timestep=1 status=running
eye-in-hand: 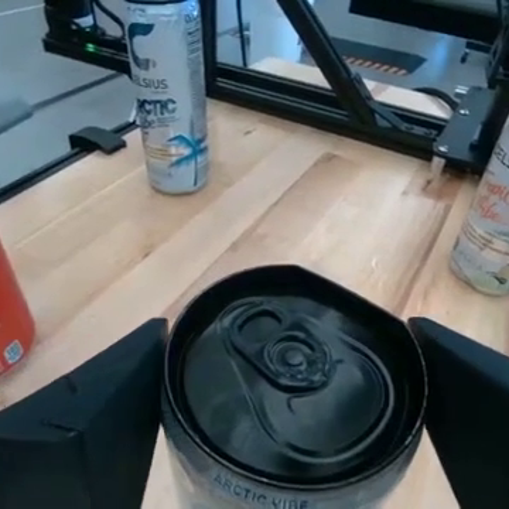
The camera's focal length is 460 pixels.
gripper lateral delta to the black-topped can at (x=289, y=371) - left: 3 mm
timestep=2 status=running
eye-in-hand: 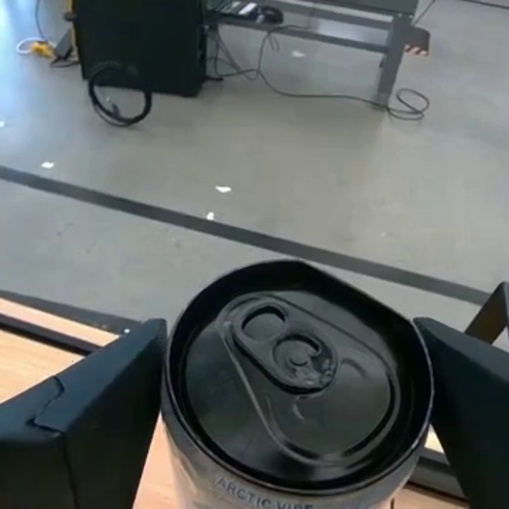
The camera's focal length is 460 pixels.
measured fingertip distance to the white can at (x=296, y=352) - 14 mm
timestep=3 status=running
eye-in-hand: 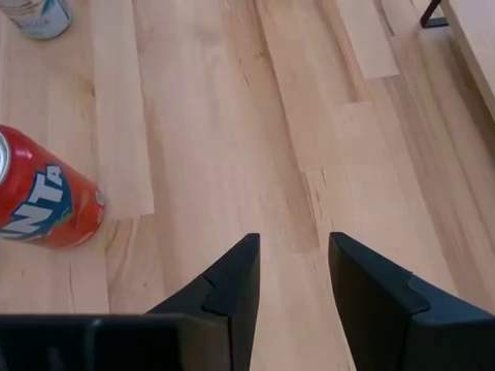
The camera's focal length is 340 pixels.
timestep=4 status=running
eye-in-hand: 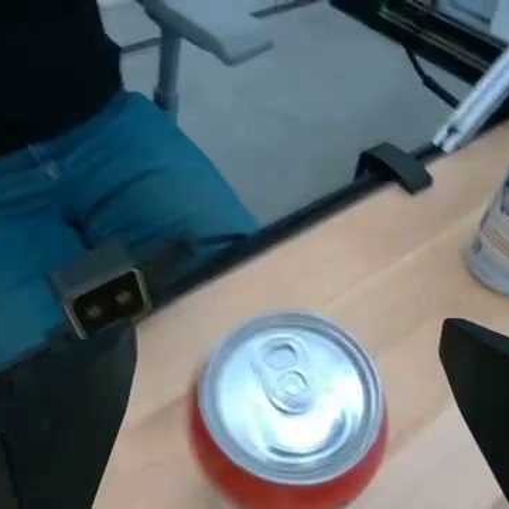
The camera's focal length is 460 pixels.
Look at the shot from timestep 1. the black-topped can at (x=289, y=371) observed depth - 93 mm
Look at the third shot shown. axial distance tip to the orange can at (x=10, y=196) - 76 mm
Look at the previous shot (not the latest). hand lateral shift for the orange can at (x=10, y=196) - left: 155 mm
